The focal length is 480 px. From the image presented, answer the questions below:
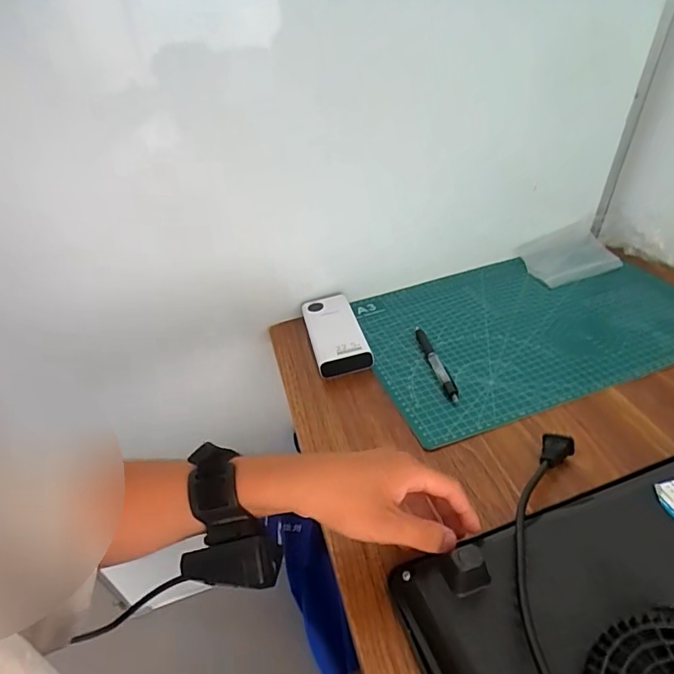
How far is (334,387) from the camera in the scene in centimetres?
57.7

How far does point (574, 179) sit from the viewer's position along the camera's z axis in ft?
2.375

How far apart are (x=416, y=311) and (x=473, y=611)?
1.406 feet

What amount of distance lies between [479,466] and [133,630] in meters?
1.069

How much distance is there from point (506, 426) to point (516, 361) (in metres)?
0.107

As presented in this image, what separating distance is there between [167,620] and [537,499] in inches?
41.63

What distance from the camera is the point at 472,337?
620mm

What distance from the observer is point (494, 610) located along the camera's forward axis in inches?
12.57

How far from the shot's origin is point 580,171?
2.357 ft

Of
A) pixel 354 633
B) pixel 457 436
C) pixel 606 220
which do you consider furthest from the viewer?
pixel 606 220

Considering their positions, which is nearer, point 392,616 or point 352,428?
point 392,616

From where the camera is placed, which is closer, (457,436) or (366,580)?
(366,580)

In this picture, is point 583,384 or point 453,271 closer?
point 583,384

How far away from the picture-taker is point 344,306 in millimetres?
668

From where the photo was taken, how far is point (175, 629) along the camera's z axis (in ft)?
3.725

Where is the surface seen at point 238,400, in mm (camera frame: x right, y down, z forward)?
(-170, 111, 830)

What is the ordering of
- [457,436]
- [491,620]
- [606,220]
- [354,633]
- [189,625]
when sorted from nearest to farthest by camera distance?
[491,620]
[354,633]
[457,436]
[606,220]
[189,625]

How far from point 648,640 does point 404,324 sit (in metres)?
0.435

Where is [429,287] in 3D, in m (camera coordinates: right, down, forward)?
(0.144, -0.077, 0.749)

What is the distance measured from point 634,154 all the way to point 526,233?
0.594 feet

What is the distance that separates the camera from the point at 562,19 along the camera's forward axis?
0.511 m

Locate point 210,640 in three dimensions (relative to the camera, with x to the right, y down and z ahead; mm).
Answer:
(-301, 720, 1137)

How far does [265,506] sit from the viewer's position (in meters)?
0.333
